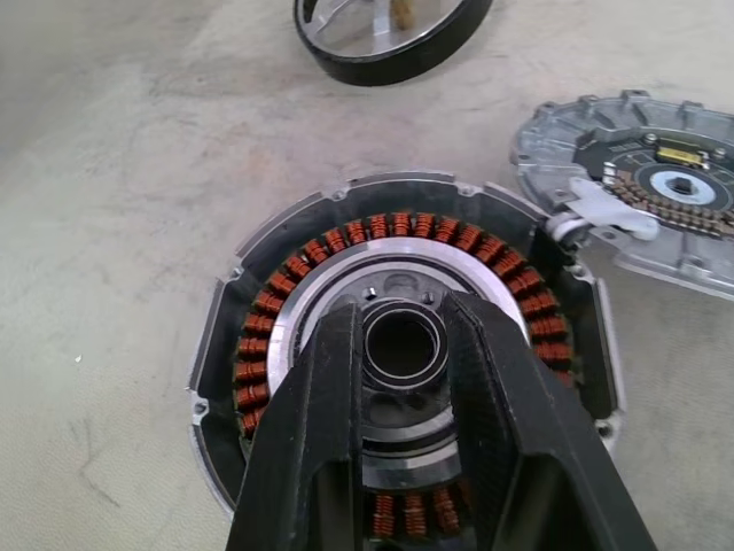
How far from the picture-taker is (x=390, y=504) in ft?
0.280

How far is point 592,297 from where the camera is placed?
0.311 feet

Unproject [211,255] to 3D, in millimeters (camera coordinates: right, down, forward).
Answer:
(-49, -6, 149)

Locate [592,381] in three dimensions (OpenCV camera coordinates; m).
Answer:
(0.047, 0.022, 0.091)

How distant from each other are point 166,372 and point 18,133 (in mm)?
149

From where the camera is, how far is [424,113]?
16.4 centimetres

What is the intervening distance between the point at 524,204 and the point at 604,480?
6.9 centimetres

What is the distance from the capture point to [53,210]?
17.1cm

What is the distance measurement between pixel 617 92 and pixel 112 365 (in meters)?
0.187

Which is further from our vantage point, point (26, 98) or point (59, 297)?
point (26, 98)

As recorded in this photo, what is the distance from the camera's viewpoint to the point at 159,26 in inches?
8.73

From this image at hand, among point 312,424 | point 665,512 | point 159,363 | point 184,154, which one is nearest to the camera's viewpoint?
point 312,424

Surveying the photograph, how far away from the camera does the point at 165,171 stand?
172mm

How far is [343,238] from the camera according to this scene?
12.1 centimetres

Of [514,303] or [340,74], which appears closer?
[514,303]

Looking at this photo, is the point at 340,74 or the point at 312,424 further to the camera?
the point at 340,74

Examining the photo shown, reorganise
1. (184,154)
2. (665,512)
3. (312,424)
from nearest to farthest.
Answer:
1. (312,424)
2. (665,512)
3. (184,154)

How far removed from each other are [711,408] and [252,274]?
0.114 m

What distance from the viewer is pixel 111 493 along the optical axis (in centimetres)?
11.6

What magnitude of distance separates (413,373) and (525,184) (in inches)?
2.25

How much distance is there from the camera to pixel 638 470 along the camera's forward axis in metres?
0.099

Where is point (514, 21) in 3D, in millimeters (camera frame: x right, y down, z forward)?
(62, -102, 180)

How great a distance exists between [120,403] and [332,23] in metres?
0.172
